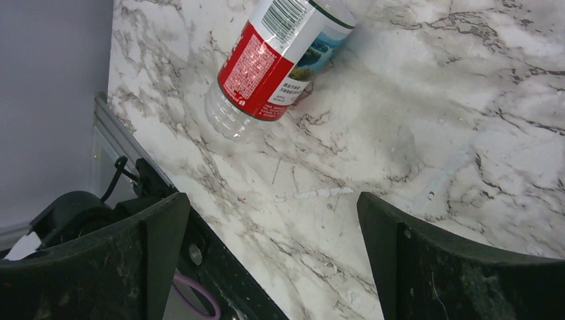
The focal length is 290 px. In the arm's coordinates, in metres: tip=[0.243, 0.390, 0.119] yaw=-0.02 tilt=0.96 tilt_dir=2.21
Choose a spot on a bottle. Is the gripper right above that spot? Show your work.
Bottle: at (295, 31)
Going straight down, the gripper lands at: (361, 168)
Offset right in the picture ≈ -0.018 m
Offset up in the picture ≈ 0.093 m
Picture right, in the arm's axes = (cos(yaw), sin(yaw)) = (cos(-0.02), sin(-0.02)) = (1.000, -0.020)
Picture up, in the arm's axes = (-sin(yaw), cos(yaw)) = (0.020, 1.000)
Move = offset right * picture right + offset up * picture up = -0.018 * (1.000, -0.020) + 0.093 * (0.020, 1.000) = (-0.016, 0.093) m
Goal = tip + move = (0.243, 0.390) + (-0.016, 0.093) = (0.227, 0.483) m
Distance to move = sqrt((-0.016)^2 + 0.093^2) = 0.094 m
Lined up (within 0.02 m)? 0.094 >= 0.02, so no
